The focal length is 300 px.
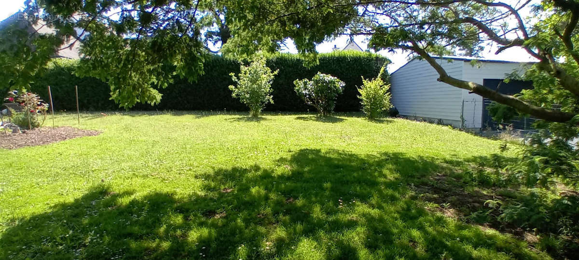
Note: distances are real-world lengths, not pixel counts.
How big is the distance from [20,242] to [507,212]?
4644 mm

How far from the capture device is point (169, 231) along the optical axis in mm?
3086

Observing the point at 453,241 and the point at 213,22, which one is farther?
the point at 213,22

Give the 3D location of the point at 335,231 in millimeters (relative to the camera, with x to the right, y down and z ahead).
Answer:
(470, 1034, 3064)

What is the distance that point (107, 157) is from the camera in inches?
240

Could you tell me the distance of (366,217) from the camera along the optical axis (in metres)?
3.38

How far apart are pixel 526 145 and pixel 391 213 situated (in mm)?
1628

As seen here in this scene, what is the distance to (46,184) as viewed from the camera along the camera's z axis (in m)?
4.53

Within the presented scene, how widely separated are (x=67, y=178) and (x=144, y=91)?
199cm

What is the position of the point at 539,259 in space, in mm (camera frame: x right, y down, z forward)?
(2206, 1140, 2648)

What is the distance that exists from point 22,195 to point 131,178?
133 centimetres

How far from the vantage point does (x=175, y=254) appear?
2697 millimetres

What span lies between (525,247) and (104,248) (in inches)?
155

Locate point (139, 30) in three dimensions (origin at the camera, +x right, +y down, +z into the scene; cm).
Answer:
(-198, -131, 396)

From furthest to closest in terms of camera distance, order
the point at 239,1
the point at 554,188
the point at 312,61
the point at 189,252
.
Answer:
the point at 312,61 → the point at 239,1 → the point at 554,188 → the point at 189,252

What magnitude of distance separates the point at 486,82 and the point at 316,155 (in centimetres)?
1004

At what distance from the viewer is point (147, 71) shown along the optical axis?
423 centimetres

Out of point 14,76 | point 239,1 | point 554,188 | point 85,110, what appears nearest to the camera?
point 14,76

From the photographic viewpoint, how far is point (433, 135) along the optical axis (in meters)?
9.47

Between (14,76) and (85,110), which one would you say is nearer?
(14,76)

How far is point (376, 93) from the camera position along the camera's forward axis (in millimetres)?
12344

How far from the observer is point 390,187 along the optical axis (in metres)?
4.35
